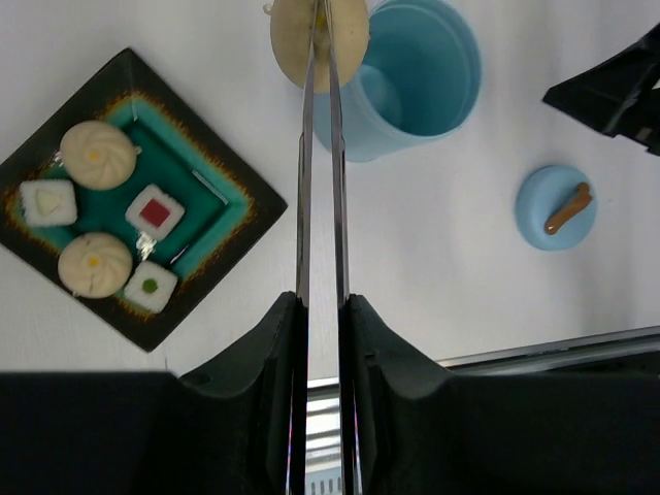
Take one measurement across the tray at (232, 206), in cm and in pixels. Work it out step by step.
Physical size ≈ 20.6 cm
Edge pixels: (45, 124), (211, 289)
Size in pixels = sqrt((211 - 45)^2 + (289 - 124)^2) = 234 px
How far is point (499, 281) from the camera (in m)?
0.509
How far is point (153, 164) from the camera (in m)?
0.387
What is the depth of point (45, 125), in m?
0.349
